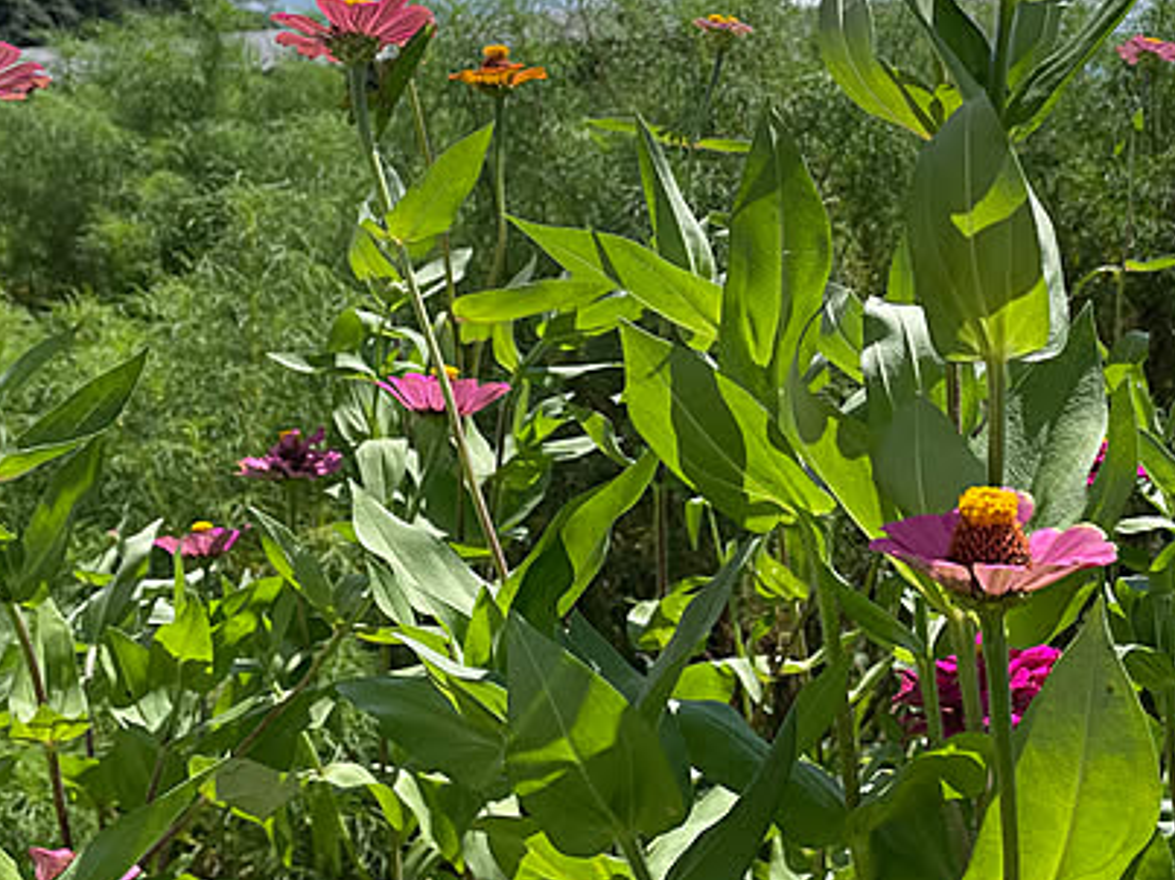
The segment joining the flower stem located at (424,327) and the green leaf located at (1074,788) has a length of 50.1 centimeters.
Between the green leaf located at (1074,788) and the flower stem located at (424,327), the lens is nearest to the green leaf.
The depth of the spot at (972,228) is 63.4 centimeters.
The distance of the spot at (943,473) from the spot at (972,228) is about 7.3 centimeters.
